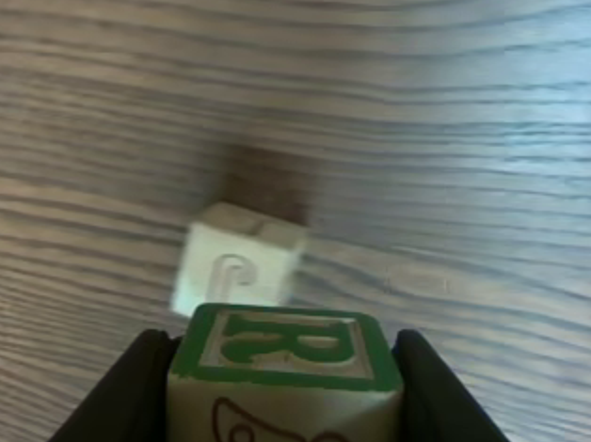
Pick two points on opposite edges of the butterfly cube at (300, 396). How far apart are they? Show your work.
Actual size ≈ 2.8 cm
Edge pixels: (168, 396), (399, 396)
Apparent size = 399 - 168 = 231 px
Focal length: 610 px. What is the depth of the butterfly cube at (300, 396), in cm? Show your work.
Distance from the camera = focal length × actual size / apparent size = 610 × 2.8 / 231 = 7.4 cm
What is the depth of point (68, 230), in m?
0.219
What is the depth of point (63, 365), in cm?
22.4
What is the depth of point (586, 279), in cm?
18.3
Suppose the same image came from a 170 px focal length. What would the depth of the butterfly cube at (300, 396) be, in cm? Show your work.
Distance from the camera = focal length × actual size / apparent size = 170 × 2.8 / 231 = 2.1 cm
